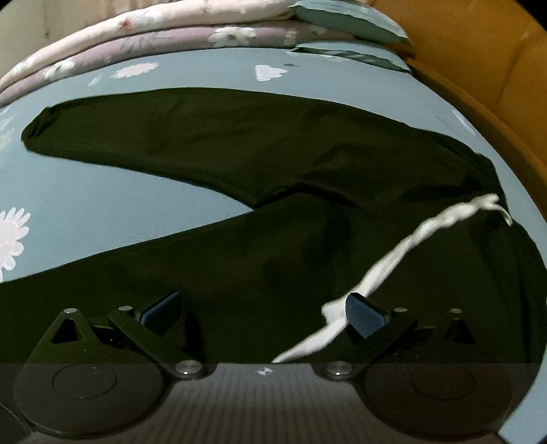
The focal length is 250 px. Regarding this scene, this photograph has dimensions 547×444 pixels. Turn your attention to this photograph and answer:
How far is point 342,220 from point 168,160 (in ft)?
0.635

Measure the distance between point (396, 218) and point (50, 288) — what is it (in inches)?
12.40

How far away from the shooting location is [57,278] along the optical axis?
163 mm

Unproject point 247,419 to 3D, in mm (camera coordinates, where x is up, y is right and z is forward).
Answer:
(-36, -4, 42)

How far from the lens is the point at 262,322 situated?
16.1 cm

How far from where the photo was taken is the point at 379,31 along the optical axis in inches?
24.82

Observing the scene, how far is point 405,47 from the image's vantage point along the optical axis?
67.2cm

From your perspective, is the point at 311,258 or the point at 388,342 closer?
the point at 388,342

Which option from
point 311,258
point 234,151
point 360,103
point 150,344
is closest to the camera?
point 150,344

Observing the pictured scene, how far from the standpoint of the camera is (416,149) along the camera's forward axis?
304 mm

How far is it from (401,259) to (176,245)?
18.1 centimetres

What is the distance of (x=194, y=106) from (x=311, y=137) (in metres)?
0.193

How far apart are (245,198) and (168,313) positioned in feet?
0.456

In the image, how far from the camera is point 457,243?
0.195m

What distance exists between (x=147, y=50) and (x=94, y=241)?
2.884 feet

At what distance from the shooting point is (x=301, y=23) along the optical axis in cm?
68.0

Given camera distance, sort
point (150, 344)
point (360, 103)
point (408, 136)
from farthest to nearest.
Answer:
point (360, 103) → point (408, 136) → point (150, 344)

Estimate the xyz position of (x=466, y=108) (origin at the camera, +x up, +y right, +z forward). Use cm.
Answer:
(34.1, 52.8, 47.0)

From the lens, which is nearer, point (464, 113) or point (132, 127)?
point (132, 127)

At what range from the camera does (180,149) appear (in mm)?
276

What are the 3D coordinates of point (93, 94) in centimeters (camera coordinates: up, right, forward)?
(34.3, -42.3, 44.3)

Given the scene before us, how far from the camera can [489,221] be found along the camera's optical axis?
206mm

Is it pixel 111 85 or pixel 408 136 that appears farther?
pixel 111 85
